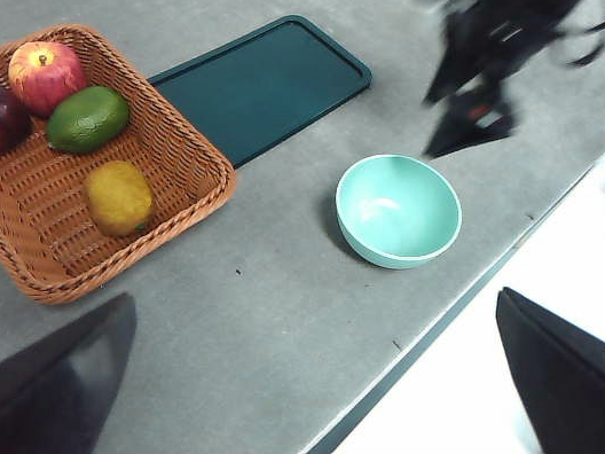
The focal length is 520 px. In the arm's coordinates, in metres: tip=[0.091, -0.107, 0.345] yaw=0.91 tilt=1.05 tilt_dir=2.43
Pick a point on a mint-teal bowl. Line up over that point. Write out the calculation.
Mint-teal bowl: at (384, 245)
Spot straight below the gripper: below the picture
Error right in the picture: about 0.093 m
Error up in the picture: about 0.228 m
Picture right, in the arm's axes = (cos(yaw), sin(yaw)) = (cos(0.91), sin(0.91)) = (0.614, 0.790)
Picture up, in the arm's axes = (-sin(yaw), cos(yaw)) = (-0.790, 0.614)
Move = error right * picture right + error up * picture up = 0.093 * (0.614, 0.790) + 0.228 * (-0.790, 0.614) = (-0.123, 0.213) m
Target = tip + move = (0.091, -0.107) + (-0.123, 0.213) = (-0.032, 0.106) m
Distance to move = sqrt((-0.123)^2 + 0.213^2) = 0.246 m
Already lined up (within 0.02 m)? 0.246 >= 0.02, so no
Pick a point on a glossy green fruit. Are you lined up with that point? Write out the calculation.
Glossy green fruit: at (87, 117)
Spot straight below the gripper: below the picture
Error right in the picture: about -0.202 m
Error up in the picture: about 0.313 m
Picture right, in the arm's axes = (cos(yaw), sin(yaw)) = (cos(0.91), sin(0.91)) = (0.614, 0.790)
Picture up, in the arm's axes = (-sin(yaw), cos(yaw)) = (-0.790, 0.614)
Move = error right * picture right + error up * picture up = -0.202 * (0.614, 0.790) + 0.313 * (-0.790, 0.614) = (-0.371, 0.033) m
Target = tip + move = (0.091, -0.107) + (-0.371, 0.033) = (-0.280, -0.074) m
Distance to move = sqrt((-0.371)^2 + 0.033^2) = 0.372 m
Lined up (within 0.02 m)? 0.372 >= 0.02, so no
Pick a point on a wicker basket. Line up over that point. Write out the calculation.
Wicker basket: at (23, 236)
Spot straight below the gripper: below the picture
Error right in the picture: about -0.235 m
Error up in the picture: about 0.198 m
Picture right, in the arm's axes = (cos(yaw), sin(yaw)) = (cos(0.91), sin(0.91)) = (0.614, 0.790)
Picture up, in the arm's axes = (-sin(yaw), cos(yaw)) = (-0.790, 0.614)
Move = error right * picture right + error up * picture up = -0.235 * (0.614, 0.790) + 0.198 * (-0.790, 0.614) = (-0.301, -0.064) m
Target = tip + move = (0.091, -0.107) + (-0.301, -0.064) = (-0.210, -0.171) m
Distance to move = sqrt((-0.301)^2 + (-0.064)^2) = 0.308 m
Already lined up (within 0.02 m)? 0.308 >= 0.02, so no
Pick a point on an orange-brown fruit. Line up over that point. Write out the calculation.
Orange-brown fruit: at (120, 197)
Spot straight below the gripper: below the picture
Error right in the picture: about -0.154 m
Error up in the picture: about 0.225 m
Picture right, in the arm's axes = (cos(yaw), sin(yaw)) = (cos(0.91), sin(0.91)) = (0.614, 0.790)
Picture up, in the arm's axes = (-sin(yaw), cos(yaw)) = (-0.790, 0.614)
Move = error right * picture right + error up * picture up = -0.154 * (0.614, 0.790) + 0.225 * (-0.790, 0.614) = (-0.272, 0.016) m
Target = tip + move = (0.091, -0.107) + (-0.272, 0.016) = (-0.181, -0.091) m
Distance to move = sqrt((-0.272)^2 + 0.016^2) = 0.272 m
Already lined up (within 0.02 m)? 0.272 >= 0.02, so no
